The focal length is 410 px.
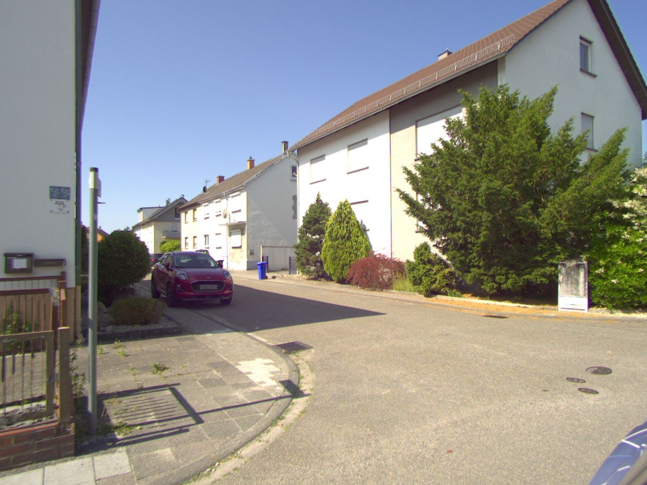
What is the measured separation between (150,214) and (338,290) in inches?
2692

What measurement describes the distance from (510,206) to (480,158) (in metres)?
1.50

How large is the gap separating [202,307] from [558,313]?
28.8 feet

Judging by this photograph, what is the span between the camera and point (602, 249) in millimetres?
9941

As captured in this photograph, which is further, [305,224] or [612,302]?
[305,224]

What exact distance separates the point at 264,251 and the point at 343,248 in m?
12.1

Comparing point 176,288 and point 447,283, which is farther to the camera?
point 447,283

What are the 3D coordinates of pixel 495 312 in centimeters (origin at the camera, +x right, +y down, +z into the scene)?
(416, 164, 1005)

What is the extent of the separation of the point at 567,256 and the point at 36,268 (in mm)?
12900

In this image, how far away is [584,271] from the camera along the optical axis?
991cm

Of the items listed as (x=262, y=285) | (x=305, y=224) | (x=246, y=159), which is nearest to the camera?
(x=262, y=285)

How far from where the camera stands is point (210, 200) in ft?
125

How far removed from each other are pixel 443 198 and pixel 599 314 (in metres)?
4.39

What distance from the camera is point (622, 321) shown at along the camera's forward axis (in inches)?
329

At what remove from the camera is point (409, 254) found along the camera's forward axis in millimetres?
16589

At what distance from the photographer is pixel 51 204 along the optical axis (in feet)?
20.7

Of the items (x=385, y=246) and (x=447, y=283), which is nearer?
(x=447, y=283)

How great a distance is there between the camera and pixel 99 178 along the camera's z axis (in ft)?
11.5

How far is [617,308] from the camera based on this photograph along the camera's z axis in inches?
380

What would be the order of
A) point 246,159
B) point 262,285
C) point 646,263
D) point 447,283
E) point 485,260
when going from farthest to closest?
point 246,159, point 262,285, point 447,283, point 485,260, point 646,263

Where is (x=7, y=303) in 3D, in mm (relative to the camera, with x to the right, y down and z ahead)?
(-4734, 878, 5916)

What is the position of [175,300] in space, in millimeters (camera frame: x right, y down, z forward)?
(-4088, 1548, 11098)

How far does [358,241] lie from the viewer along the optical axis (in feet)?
58.2
